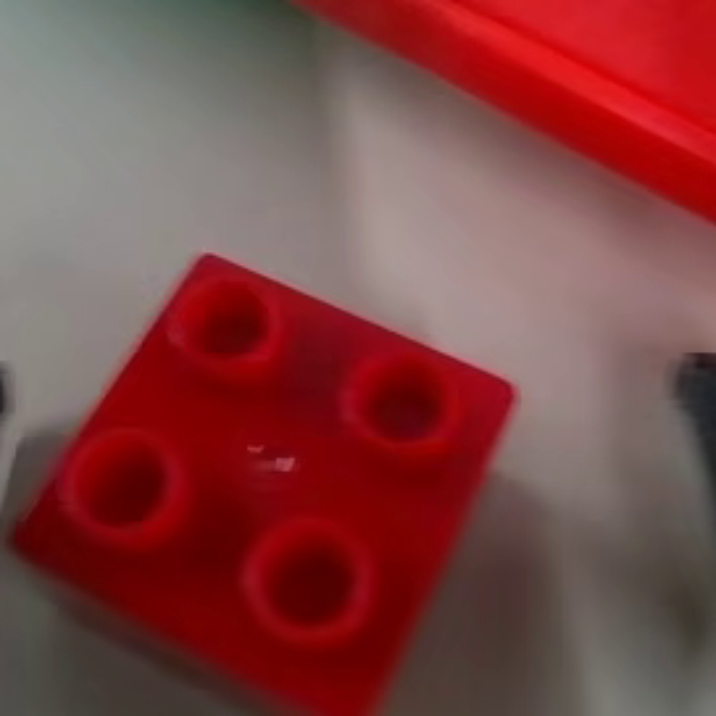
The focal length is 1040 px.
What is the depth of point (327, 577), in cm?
8.3
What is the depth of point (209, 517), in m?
0.085
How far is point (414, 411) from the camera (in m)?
0.092
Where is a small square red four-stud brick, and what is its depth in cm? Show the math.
Location: (261, 498)
Endpoints: (174, 657), (372, 322)
Size in pixels = √((372 − 174)² + (657 − 322)²) = 389 px
Real size ≈ 3.2 cm
Distance from the camera = focal length × real size ÷ size in pixels = 1040 × 3.2 ÷ 389 = 8.6 cm
